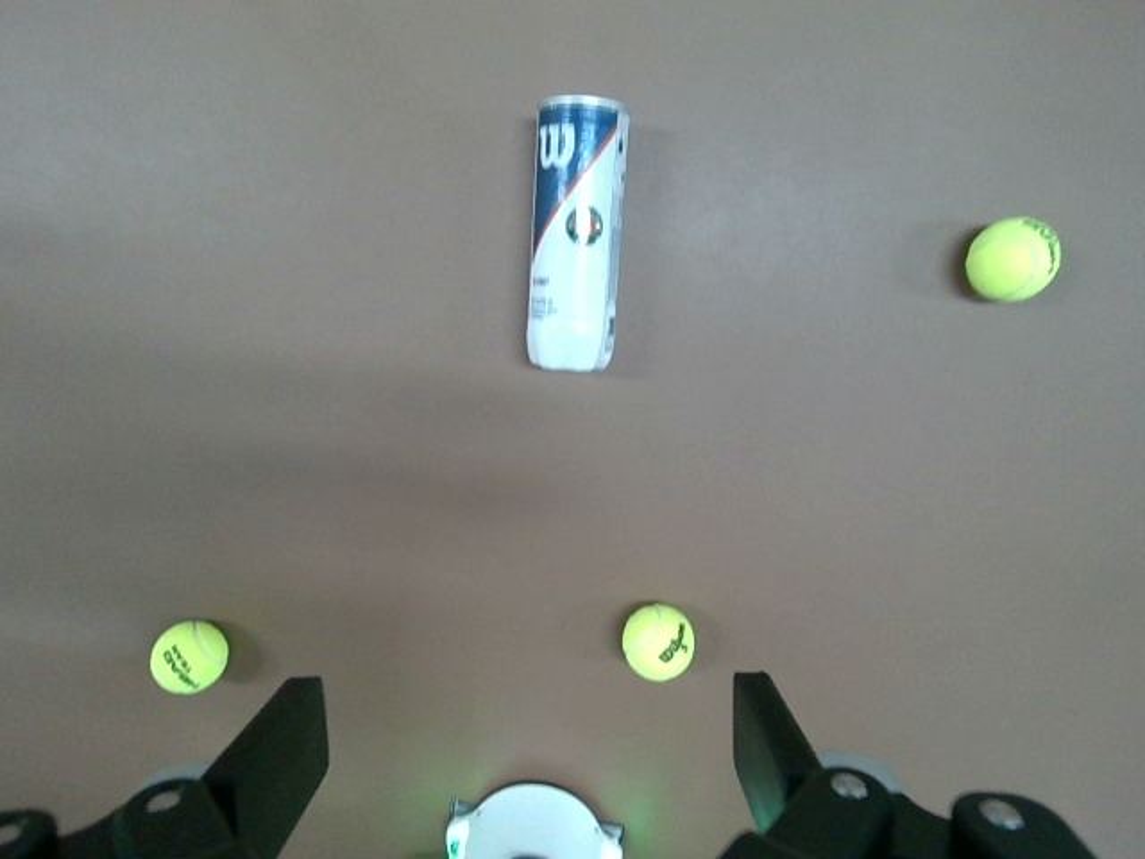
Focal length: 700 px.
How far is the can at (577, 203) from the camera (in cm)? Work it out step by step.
Actual size ≈ 21.0 cm
Edge pixels: (568, 369), (584, 95)
Apparent size = √((584 − 568)² + (369 − 95)²) = 274 px
Distance from the camera = focal length × actual size ÷ apparent size = 700 × 21.0 ÷ 274 = 53.6 cm
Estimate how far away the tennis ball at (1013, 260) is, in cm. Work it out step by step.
Actual size ≈ 6.6 cm
Edge pixels: (1013, 219), (1013, 301)
Apparent size = 301 − 219 = 82 px
Distance from the camera = focal length × actual size ÷ apparent size = 700 × 6.6 ÷ 82 = 56.3 cm
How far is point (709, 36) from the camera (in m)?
0.58
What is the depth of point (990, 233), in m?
0.57
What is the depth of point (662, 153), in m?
0.60
